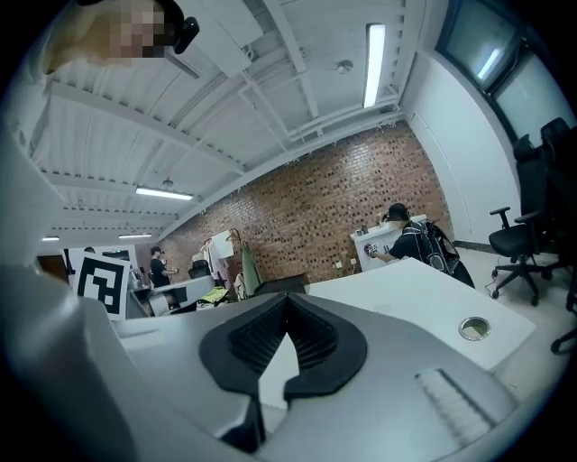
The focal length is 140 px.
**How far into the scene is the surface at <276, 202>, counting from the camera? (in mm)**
It's roughly 2464 mm from the lens.

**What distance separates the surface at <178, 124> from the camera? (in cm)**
Somewhere near 124.5 cm.

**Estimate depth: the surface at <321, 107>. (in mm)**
That's 1691 mm.

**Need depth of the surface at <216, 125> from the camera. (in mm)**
The camera is 1552 mm from the surface at <216, 125>.

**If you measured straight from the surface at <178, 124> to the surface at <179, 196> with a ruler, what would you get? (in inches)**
About 55.3 in apart.

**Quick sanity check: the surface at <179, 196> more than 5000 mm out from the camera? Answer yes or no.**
No.

